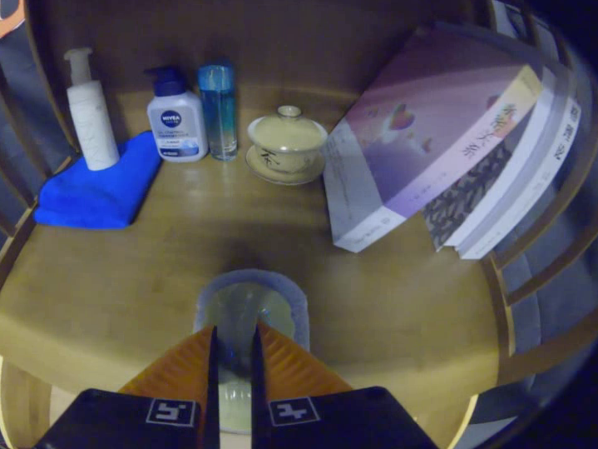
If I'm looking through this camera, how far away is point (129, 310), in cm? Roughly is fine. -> 17 cm
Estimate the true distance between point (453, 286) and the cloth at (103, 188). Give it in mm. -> 386 mm
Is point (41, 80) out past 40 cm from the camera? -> nope
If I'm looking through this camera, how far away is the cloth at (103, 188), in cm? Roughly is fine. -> 23 cm
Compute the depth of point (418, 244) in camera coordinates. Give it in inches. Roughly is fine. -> 10 in
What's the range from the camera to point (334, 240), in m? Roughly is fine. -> 0.24 m
